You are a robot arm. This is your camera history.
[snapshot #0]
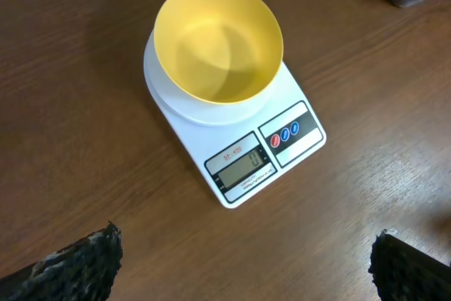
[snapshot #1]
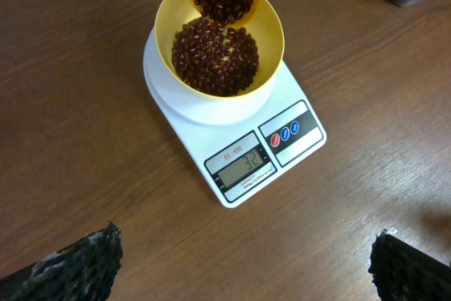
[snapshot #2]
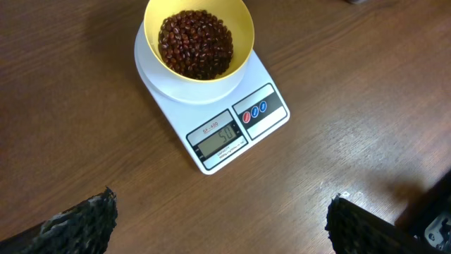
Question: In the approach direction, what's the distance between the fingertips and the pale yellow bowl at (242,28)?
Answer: approximately 228 mm

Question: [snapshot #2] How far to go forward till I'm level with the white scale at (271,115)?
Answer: approximately 229 mm

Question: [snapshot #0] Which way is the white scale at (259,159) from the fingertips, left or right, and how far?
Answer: right by 10 mm

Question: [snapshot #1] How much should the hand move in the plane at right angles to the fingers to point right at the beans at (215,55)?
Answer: left by 37 mm / up by 38 mm

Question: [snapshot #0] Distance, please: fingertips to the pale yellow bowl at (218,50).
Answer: approximately 245 mm

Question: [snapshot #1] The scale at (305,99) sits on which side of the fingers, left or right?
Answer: right

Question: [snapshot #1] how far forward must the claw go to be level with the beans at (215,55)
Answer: approximately 225 mm

